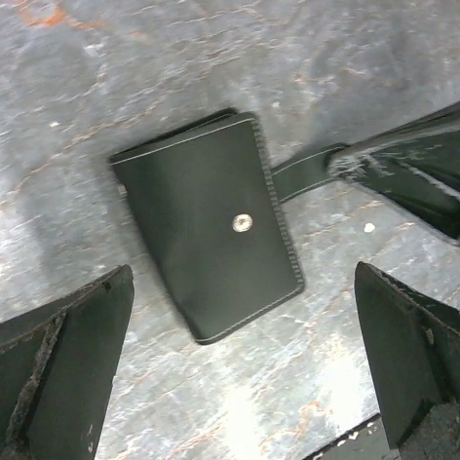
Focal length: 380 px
Q1. How far does the black stitched card holder at <202, 199> extend at its longest? [cm]
A1. 10.5

Q2. Let's figure out how wide the black stitched card holder at <202, 199> is. [cm]
A2. 7.2

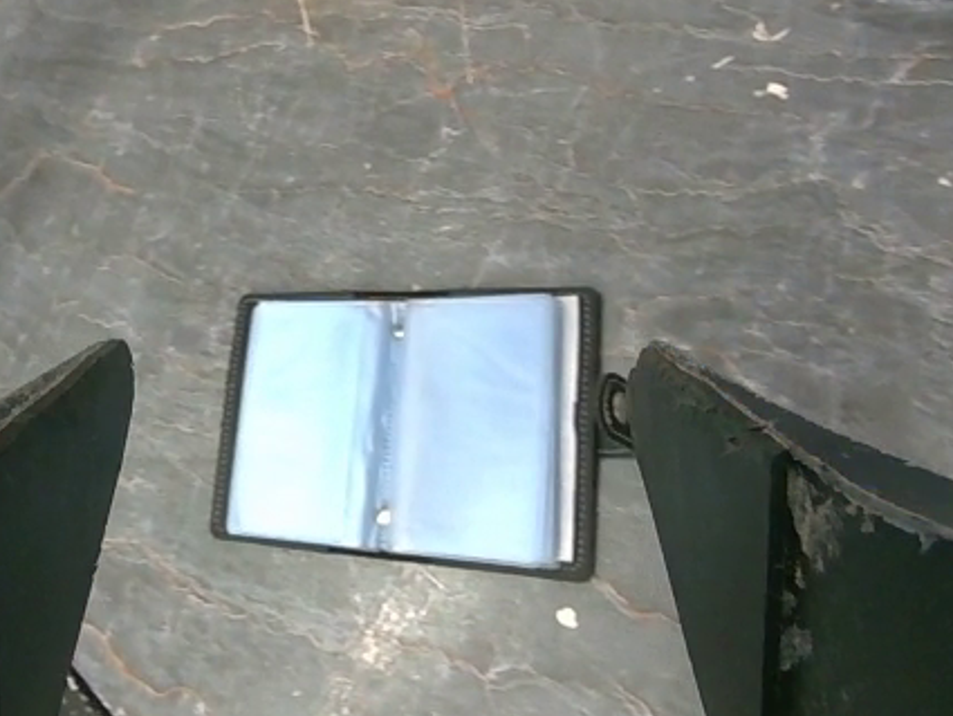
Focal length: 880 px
Q3. Let's figure out how wide the card holder at <404, 425> is. [cm]
A3. 10.0

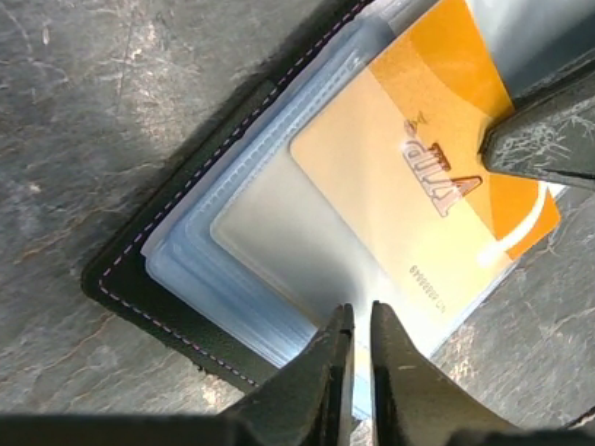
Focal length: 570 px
Q4. Let's figure out how wide the yellow-orange credit card at <388, 150> is. [cm]
A4. 5.5

